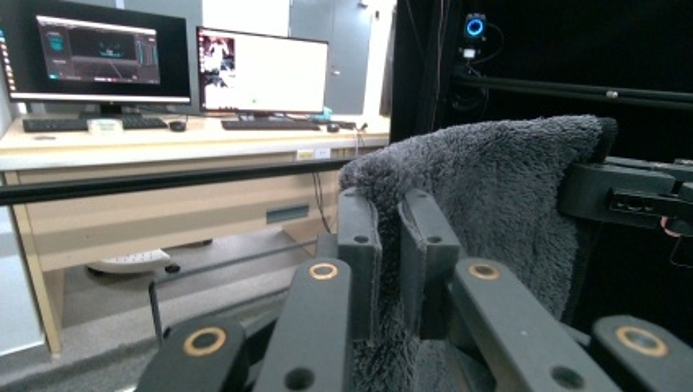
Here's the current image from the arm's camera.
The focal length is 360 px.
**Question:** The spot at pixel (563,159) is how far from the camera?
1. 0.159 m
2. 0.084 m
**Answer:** 1.

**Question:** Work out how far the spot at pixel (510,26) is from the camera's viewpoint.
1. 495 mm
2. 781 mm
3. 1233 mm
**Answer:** 3.

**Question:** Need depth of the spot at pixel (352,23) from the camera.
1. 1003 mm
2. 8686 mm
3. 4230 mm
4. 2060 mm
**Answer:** 3.

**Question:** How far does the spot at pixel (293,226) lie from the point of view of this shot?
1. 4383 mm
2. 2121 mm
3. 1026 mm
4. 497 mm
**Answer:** 2.

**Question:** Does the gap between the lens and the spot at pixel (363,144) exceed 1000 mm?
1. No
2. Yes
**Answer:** 2.

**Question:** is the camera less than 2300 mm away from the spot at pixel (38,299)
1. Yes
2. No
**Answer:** 1.

